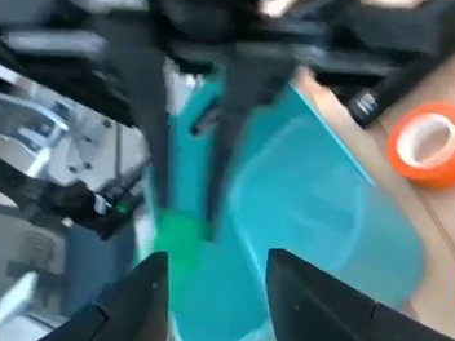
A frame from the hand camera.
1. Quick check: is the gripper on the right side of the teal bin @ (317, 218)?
no
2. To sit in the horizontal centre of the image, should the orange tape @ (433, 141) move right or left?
left
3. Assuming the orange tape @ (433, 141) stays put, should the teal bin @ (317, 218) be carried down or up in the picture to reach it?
up
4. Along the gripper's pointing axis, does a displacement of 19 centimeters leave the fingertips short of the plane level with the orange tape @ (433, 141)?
yes
